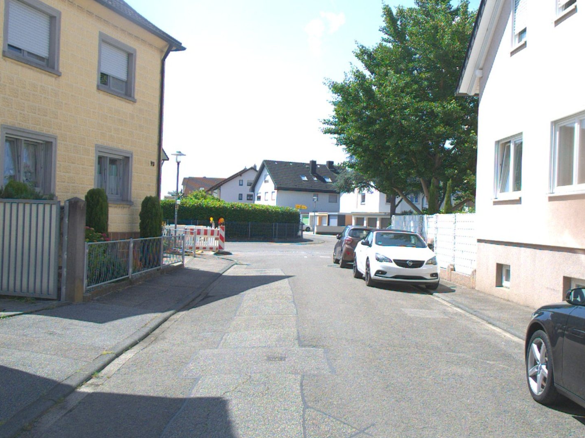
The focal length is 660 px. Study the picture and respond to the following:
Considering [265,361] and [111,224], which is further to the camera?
[111,224]

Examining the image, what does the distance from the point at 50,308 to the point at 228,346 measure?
380 centimetres

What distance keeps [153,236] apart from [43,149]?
4.24 m

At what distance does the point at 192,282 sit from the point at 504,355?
9640mm

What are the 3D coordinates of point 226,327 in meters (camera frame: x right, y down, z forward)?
(-0.98, 1.54, 9.82)

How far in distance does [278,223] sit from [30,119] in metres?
34.6

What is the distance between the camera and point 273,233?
159 ft

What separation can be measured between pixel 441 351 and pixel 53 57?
1209 centimetres

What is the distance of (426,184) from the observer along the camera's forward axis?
90.7 ft

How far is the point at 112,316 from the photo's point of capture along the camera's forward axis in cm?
1020

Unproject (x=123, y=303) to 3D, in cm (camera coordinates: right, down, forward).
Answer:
(-296, 142, 1167)

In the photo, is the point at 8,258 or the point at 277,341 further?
the point at 8,258

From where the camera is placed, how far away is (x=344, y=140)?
28.8 metres

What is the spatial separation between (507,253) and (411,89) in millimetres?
12757

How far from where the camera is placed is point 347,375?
21.6 ft

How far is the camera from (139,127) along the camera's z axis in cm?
1970

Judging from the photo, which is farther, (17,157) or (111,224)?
(111,224)

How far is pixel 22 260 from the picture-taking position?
11456 millimetres

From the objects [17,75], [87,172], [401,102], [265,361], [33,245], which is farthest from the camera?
[401,102]

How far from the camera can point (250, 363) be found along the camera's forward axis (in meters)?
7.15

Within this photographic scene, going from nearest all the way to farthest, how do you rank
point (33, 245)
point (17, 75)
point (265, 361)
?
point (265, 361) → point (33, 245) → point (17, 75)

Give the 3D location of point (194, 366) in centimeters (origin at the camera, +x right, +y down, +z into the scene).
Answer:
(-103, 148, 700)

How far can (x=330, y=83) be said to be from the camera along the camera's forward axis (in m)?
25.5
